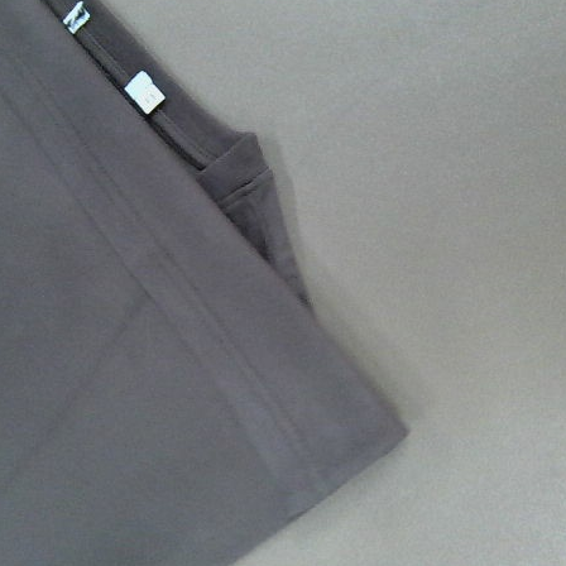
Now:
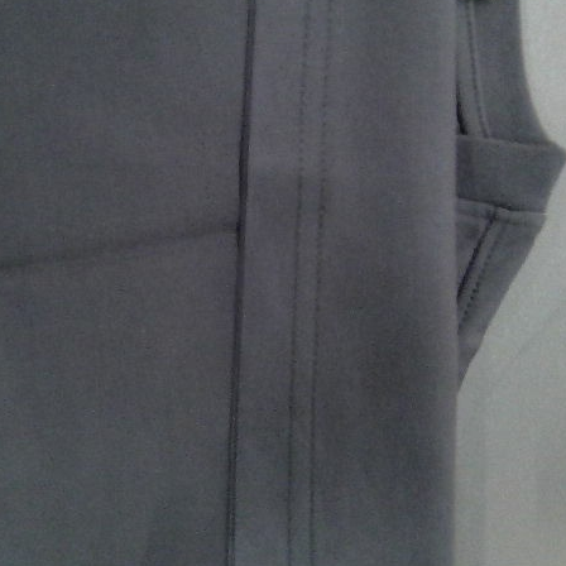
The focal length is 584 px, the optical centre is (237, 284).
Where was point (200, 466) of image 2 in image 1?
[54, 391]
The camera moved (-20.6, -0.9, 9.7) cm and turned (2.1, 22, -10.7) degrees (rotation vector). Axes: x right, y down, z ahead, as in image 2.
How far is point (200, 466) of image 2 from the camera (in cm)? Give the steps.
In image 1: (54, 391)
Lens distortion: small
With the camera's turn undone = (54, 391) rotated by (-2.1, -22, 10.7) degrees = (-270, 373)
Parallax in x = -270 − 200 = -470 px
Pixels from centre = -270 − 237 = -507 px
Depth = (focal length × move right − pixels from centre × move ahead) ÷ parallax = (584 × (-20.6) − (-507) × 9.7) ÷ (-470) = (-12030.4 − (-4917.9)) ÷ (-470) = -7112.5 ÷ (-470) = 15.1 cm
